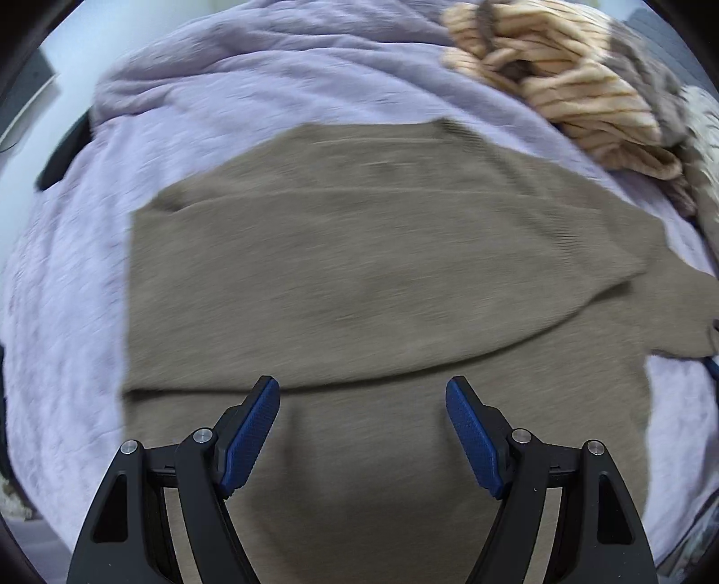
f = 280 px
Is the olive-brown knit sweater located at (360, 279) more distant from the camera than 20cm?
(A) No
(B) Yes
A

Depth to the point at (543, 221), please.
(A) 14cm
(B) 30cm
A

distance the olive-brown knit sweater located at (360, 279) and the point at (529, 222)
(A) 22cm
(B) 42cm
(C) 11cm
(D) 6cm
C

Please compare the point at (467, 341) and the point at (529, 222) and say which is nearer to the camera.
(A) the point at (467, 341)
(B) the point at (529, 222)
A

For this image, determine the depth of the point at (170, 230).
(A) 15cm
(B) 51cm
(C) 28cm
A

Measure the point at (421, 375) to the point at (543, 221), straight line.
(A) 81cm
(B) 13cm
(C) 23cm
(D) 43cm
B

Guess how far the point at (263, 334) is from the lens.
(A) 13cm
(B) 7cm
A

